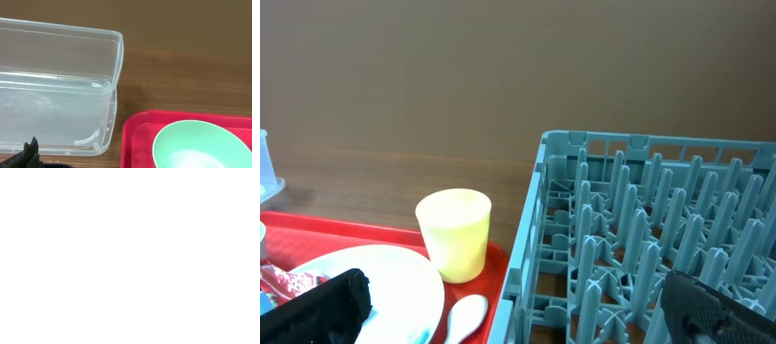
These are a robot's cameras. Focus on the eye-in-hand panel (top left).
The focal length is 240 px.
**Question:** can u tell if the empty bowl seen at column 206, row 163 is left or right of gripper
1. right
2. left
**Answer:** 1

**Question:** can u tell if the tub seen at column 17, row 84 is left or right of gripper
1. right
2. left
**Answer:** 2

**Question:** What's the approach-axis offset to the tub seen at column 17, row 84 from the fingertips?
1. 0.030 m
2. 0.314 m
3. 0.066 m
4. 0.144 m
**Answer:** 4

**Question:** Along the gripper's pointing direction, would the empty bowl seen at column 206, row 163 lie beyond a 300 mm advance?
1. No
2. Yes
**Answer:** 1

